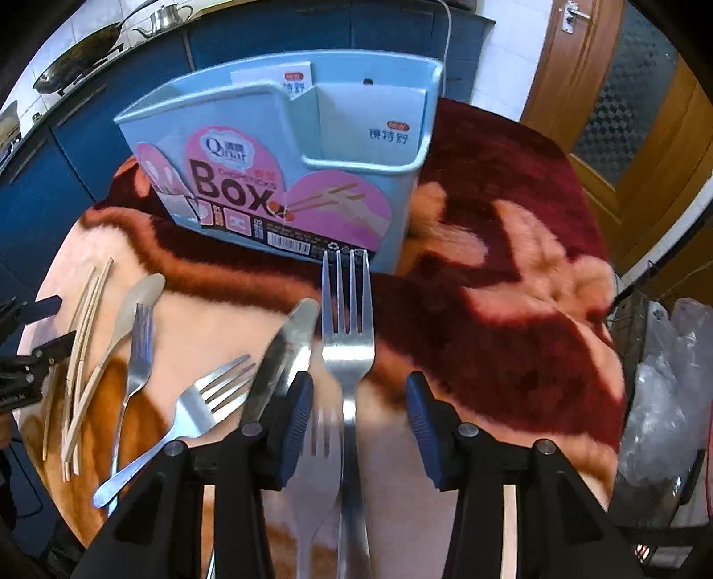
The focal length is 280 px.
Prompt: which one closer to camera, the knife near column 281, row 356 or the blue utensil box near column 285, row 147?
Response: the blue utensil box

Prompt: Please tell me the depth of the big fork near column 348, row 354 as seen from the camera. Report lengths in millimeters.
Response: 131 millimeters

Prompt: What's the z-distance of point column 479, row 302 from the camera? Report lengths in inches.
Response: 5.5 inches

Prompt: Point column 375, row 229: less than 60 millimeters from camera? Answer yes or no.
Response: no

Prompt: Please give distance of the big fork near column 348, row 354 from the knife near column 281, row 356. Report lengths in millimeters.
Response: 33 millimeters

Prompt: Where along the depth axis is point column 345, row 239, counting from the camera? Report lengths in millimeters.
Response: 137 millimeters

